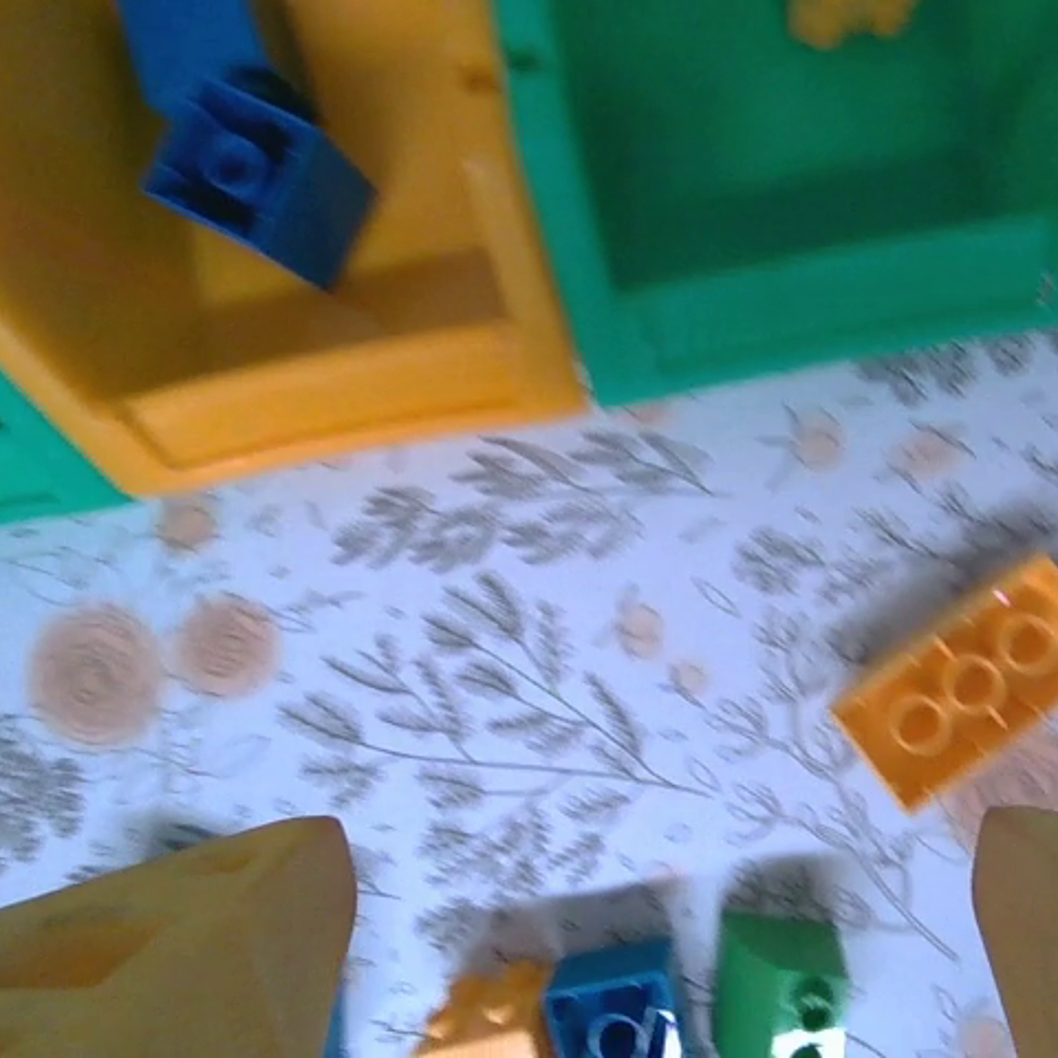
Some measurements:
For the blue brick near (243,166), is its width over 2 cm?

Yes

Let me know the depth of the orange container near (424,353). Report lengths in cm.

About 19.4 cm

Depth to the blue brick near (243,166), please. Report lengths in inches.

About 8.0 in

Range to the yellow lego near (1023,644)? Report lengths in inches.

About 8.1 in

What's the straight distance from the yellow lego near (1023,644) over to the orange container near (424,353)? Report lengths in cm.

About 15.7 cm

